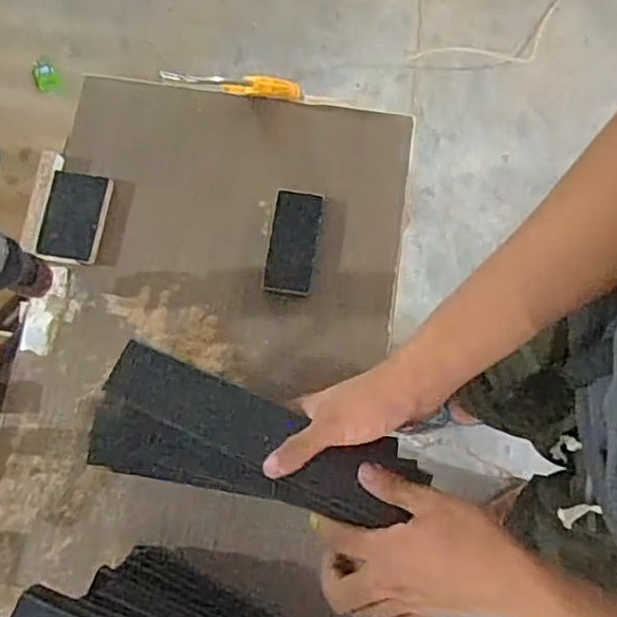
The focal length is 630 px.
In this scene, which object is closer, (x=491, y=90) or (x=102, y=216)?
(x=102, y=216)

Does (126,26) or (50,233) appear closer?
(50,233)

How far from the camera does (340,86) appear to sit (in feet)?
5.614

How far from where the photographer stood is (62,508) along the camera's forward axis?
2.067 feet

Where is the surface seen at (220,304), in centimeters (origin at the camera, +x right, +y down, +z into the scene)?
(-9.1, -0.5, 66.4)

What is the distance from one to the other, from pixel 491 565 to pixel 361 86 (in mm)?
1487

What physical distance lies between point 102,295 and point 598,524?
516 mm

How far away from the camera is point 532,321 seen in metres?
0.472

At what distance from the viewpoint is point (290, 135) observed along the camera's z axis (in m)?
0.700

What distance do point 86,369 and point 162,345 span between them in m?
0.081

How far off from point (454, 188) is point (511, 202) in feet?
0.530

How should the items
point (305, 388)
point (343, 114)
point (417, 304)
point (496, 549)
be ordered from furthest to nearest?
1. point (417, 304)
2. point (343, 114)
3. point (305, 388)
4. point (496, 549)

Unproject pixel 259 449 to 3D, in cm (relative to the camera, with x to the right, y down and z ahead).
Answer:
(-4.2, 12.2, 56.1)

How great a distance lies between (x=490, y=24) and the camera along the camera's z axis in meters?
1.715

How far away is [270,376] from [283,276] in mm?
104

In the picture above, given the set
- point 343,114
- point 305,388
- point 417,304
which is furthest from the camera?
point 417,304

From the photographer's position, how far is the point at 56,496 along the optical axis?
632 millimetres

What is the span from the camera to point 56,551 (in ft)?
2.050

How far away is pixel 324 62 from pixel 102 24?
0.588m

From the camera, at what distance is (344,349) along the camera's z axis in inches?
25.78

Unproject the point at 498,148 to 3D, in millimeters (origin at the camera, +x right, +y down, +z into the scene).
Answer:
(494, -415, 1616)

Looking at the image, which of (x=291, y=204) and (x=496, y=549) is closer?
(x=496, y=549)

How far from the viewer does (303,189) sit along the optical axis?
2.211ft
